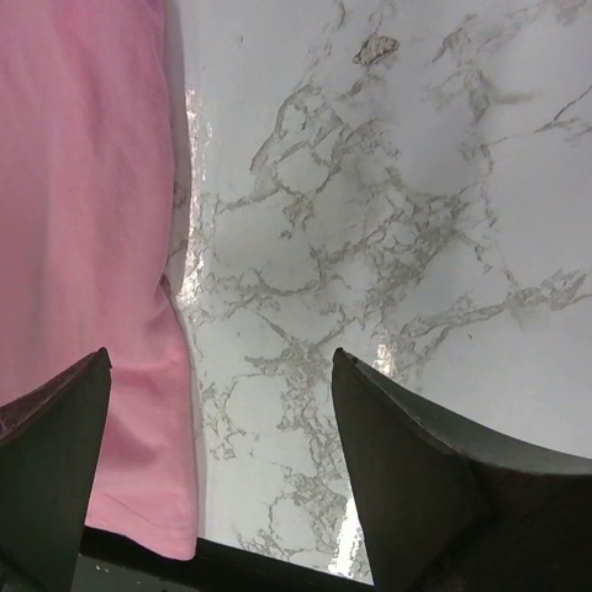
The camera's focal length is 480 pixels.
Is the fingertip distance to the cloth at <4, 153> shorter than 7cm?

No.

